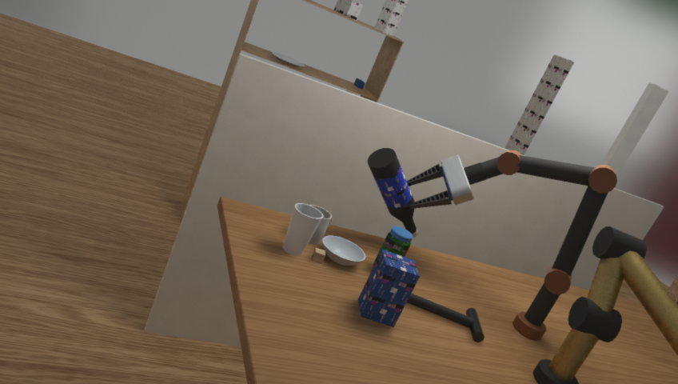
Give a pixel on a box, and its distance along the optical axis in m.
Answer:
(388,288), 1.178 m

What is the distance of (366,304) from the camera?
119.1 centimetres

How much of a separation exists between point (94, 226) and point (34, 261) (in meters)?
0.394

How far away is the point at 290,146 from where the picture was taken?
183.9cm

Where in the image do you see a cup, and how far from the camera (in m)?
[301,228], 1.302 m

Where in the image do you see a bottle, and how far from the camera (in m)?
(392, 186), 1.474 m

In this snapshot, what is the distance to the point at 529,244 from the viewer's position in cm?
229.2

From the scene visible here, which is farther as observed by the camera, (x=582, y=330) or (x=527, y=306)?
(x=527, y=306)

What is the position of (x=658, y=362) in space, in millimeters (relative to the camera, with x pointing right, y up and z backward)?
(916, -487, -1635)

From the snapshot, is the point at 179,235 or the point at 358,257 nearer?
the point at 358,257

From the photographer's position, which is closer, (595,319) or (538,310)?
(595,319)

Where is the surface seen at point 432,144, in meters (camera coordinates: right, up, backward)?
(0.326, 0.165, -1.975)

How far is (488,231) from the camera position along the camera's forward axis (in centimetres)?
220.8

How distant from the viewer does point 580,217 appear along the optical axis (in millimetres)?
1352

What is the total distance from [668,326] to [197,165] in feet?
7.404

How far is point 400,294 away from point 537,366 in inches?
14.23

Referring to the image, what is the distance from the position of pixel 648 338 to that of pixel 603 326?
761 millimetres

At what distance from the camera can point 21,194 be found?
2.480 meters

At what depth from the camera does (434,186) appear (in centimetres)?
205.2

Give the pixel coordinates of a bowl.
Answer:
(343, 250)

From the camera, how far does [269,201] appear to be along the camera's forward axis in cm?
190.3
